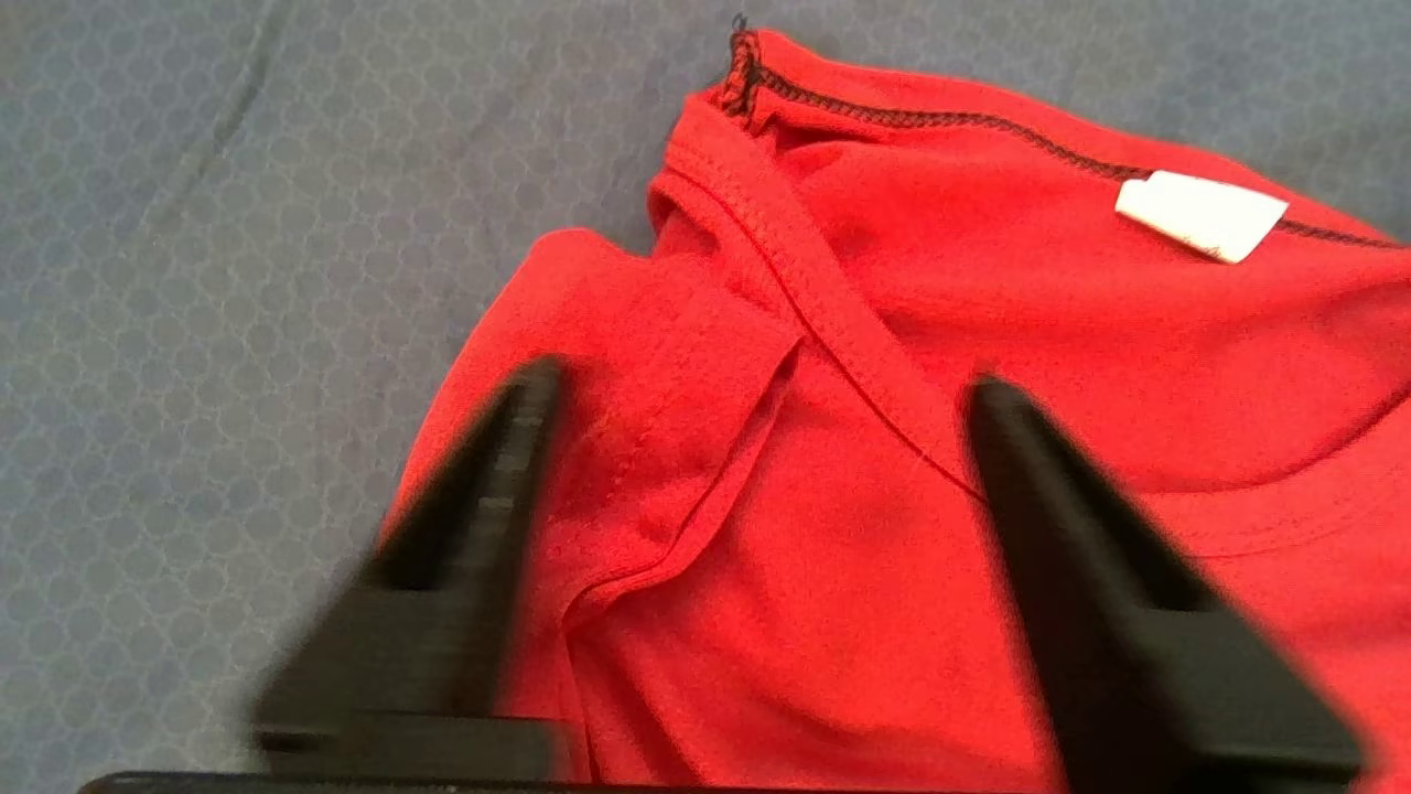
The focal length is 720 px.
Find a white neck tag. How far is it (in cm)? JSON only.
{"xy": [1199, 213], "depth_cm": 15.7}
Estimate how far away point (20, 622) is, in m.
0.144
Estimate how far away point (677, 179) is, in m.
0.148
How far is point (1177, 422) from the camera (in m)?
0.159
